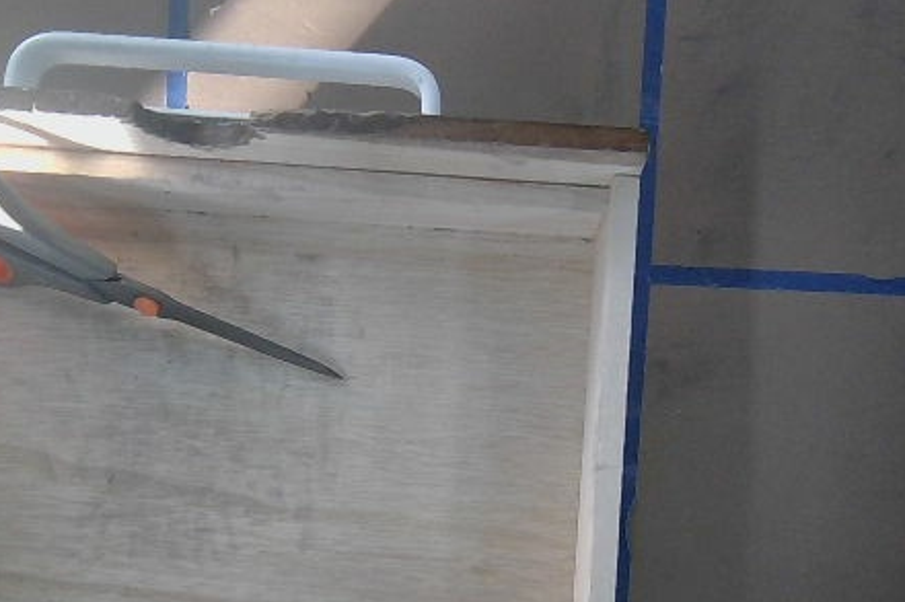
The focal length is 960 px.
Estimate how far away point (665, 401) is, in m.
0.497
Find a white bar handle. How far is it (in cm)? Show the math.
Location: (42, 52)
Endpoints: (12, 57), (437, 85)
Size in pixels = sqrt((437 - 12)^2 + (85 - 57)^2) = 426 px
Actual size: about 15.9 cm
Distance from the camera = focal length * actual size / size in pixels = 960 * 15.9 / 426 = 35.8 cm
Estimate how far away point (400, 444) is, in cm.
38.6
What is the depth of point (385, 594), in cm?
38.2
